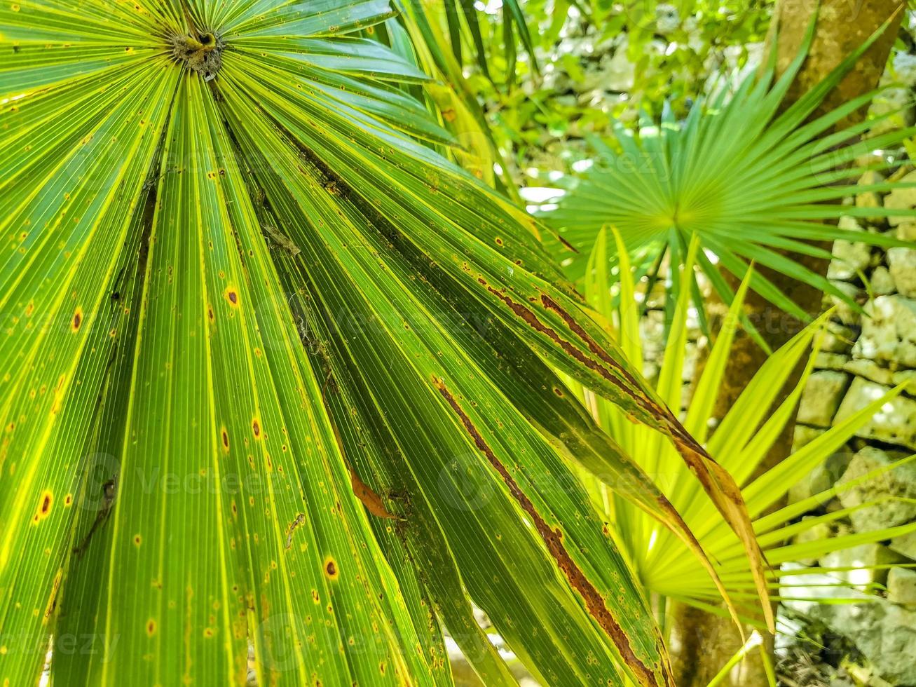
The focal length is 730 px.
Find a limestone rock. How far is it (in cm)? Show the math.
Pixel: (861, 563)
Endpoints: (820, 565), (903, 561)
Apparent span = √((903 − 820)² + (565 − 561)²) = 83 px
Real span ≈ 17.0 cm
Distance = focal length × real span / apparent span = 730 × 17.0 / 83 = 149.5 cm
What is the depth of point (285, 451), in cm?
25.5
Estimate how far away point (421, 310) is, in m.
0.285
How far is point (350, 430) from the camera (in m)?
0.270
